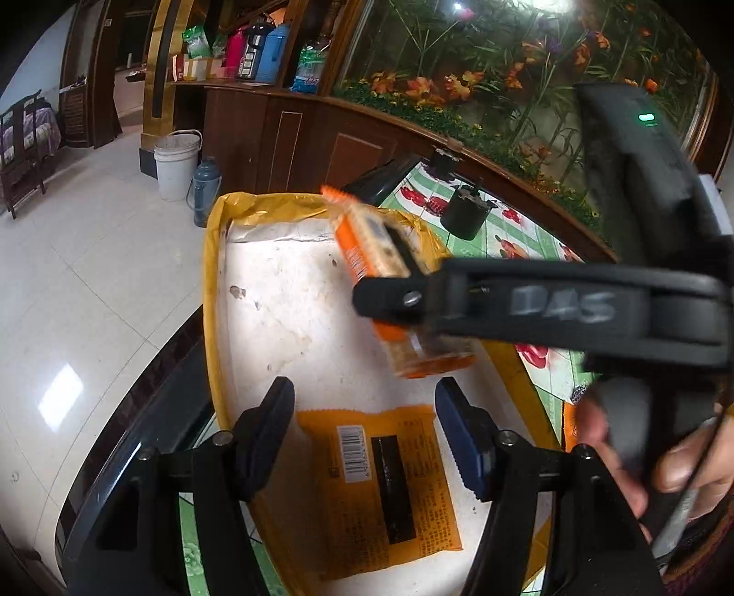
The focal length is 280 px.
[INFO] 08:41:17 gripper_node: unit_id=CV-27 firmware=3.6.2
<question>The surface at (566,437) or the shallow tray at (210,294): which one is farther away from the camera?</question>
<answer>The surface at (566,437)</answer>
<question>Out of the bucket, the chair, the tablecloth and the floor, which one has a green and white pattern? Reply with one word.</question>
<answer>Tablecloth</answer>
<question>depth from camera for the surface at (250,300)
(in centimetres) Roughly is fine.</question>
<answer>~18 cm</answer>
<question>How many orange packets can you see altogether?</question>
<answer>I can see two orange packets.</answer>
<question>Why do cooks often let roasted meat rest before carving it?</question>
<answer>So it keeps more of its juices</answer>
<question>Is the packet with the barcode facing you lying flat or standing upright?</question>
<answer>It is lying flat.</answer>
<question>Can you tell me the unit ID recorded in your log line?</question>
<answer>It's CV-27.</answer>
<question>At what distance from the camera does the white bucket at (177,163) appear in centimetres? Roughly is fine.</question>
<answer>~117 cm</answer>
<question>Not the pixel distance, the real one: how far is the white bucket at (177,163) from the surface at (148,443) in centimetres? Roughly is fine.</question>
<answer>~168 cm</answer>
